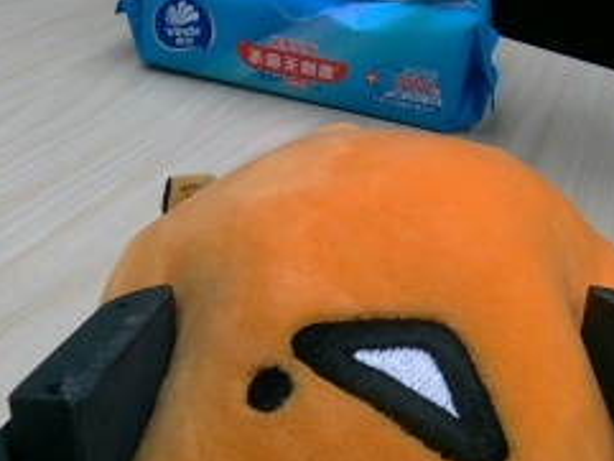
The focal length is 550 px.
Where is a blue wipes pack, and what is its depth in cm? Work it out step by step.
Location: (294, 36)
Edges: (134, 34), (489, 63)
Apparent size = sqrt((489 - 134)**2 + (63 - 34)**2) = 356 px
Real size ~ 19.7 cm
Depth = focal length * real size / apparent size = 550 * 19.7 / 356 = 30.4 cm
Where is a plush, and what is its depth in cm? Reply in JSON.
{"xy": [383, 449], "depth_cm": 7.1}
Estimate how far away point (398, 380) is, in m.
0.075
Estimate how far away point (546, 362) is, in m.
0.077
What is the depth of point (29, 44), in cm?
33.0
